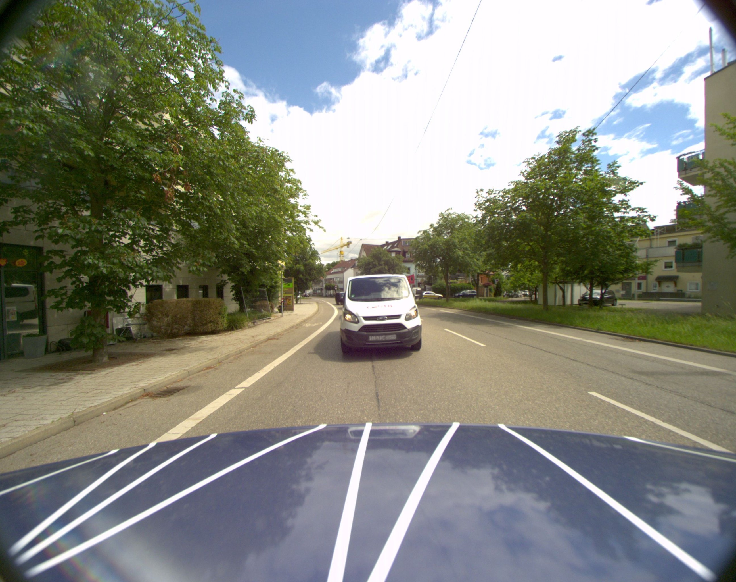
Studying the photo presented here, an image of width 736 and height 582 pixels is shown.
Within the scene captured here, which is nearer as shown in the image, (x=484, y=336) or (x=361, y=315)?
(x=361, y=315)

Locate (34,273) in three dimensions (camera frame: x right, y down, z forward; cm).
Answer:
(-896, -56, 692)

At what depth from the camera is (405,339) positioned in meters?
5.48

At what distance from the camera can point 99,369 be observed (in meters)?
6.29

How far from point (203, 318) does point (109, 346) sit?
3607 mm

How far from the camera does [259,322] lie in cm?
1541

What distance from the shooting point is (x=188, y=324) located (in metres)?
9.48

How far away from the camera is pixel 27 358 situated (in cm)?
650

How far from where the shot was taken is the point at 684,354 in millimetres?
6443

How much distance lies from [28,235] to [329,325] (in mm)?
9985

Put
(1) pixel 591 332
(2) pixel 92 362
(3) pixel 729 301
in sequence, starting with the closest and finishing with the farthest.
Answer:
(2) pixel 92 362, (1) pixel 591 332, (3) pixel 729 301

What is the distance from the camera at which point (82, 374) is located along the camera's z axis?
5.78 m

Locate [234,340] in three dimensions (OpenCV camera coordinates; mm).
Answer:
(-5079, 1765, 9726)

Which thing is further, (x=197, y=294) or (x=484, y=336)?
(x=197, y=294)

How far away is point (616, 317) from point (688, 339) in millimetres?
3558

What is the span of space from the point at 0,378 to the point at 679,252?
2980cm

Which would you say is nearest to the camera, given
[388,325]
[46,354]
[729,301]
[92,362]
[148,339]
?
[388,325]

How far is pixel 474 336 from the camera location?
344 inches

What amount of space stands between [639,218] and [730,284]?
7249mm

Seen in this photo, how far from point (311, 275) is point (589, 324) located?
34089 mm

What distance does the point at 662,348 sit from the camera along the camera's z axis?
700cm

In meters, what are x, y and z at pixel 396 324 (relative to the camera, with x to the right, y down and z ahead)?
(0.60, 0.66, 5.63)

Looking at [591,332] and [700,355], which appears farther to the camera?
[591,332]
